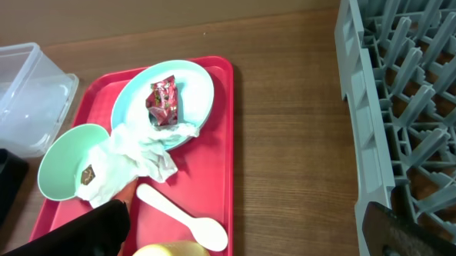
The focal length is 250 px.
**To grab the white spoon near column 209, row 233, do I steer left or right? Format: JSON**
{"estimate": "left"}

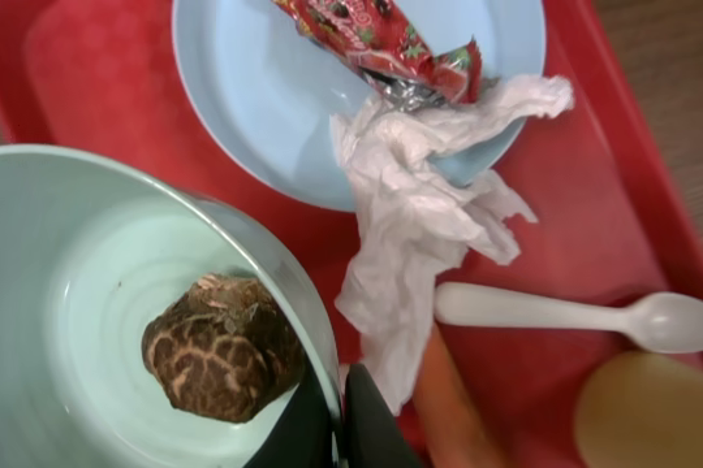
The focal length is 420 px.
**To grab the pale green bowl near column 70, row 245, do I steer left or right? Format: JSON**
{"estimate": "left"}

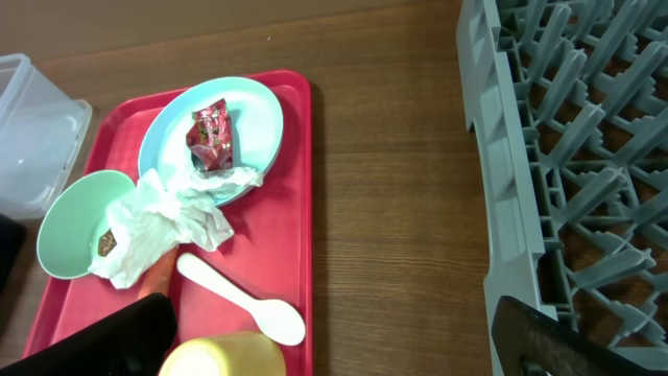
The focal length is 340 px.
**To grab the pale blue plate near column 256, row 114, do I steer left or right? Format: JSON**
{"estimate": "left"}

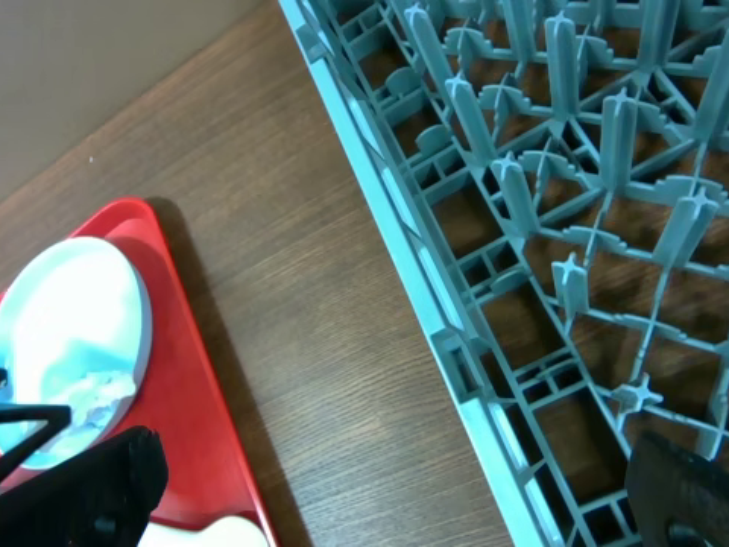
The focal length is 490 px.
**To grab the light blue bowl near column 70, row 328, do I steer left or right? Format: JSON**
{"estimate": "left"}

